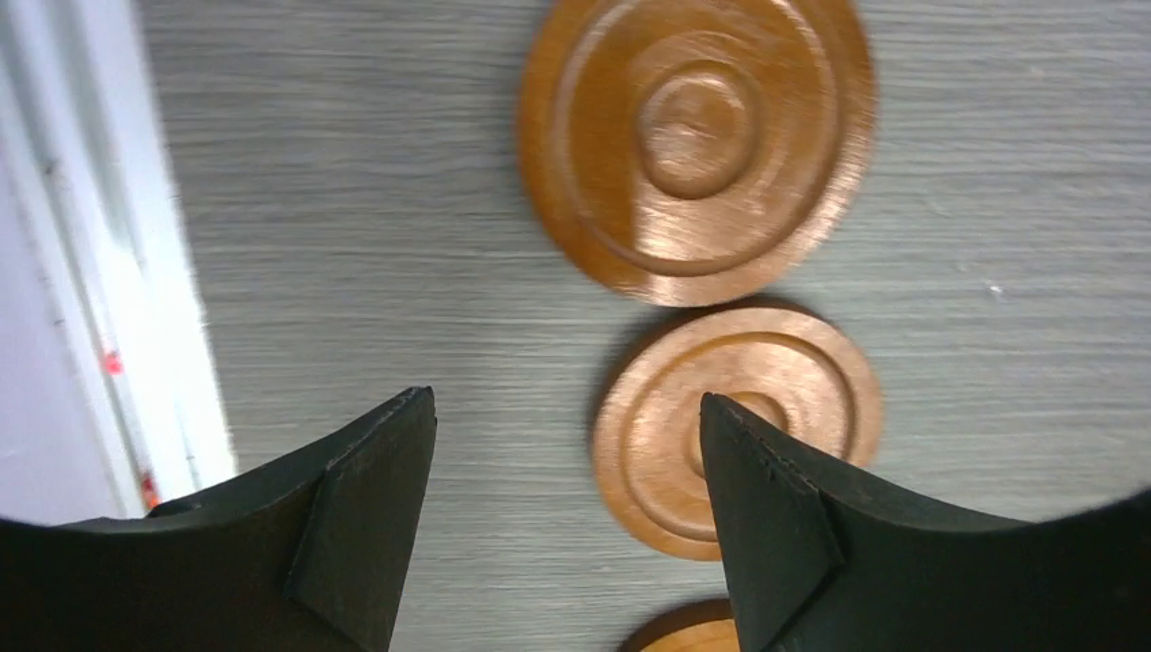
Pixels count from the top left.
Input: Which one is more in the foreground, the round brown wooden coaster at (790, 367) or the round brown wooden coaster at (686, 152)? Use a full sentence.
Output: In the comparison between the round brown wooden coaster at (790, 367) and the round brown wooden coaster at (686, 152), the closer to the camera is the round brown wooden coaster at (686, 152).
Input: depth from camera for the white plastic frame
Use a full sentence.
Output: The camera is separated from the white plastic frame by 0.175 metres.
